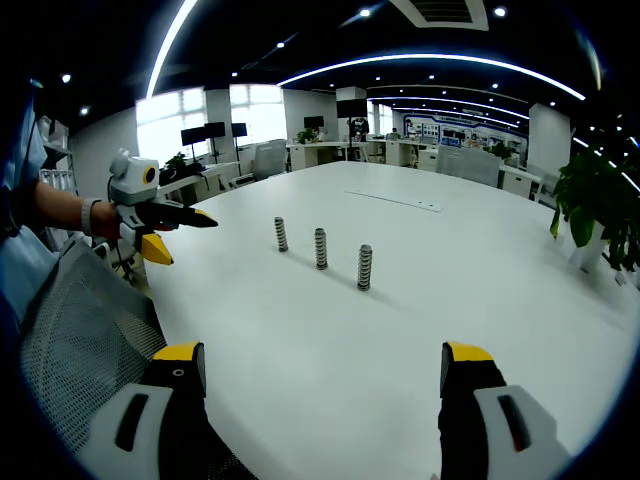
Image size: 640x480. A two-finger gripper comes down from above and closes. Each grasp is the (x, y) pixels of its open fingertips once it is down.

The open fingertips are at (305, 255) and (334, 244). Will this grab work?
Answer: Yes

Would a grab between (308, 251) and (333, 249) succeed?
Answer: Yes

